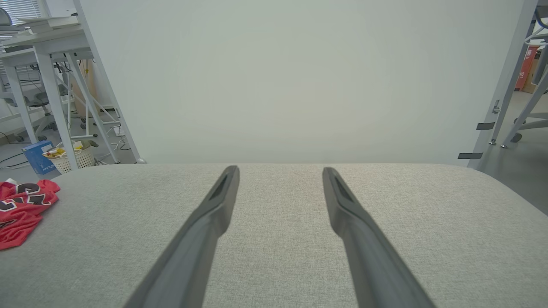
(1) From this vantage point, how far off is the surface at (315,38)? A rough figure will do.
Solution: Depth: 54 cm.
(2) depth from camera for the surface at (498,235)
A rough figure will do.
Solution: The camera is 27 cm from the surface at (498,235).
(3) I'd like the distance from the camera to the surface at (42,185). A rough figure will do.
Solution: 43 cm, roughly.
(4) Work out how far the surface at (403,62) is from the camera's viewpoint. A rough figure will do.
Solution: Depth: 53 cm.
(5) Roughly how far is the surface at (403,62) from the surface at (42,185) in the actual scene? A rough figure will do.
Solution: It's about 89 cm.
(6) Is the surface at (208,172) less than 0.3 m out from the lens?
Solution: no
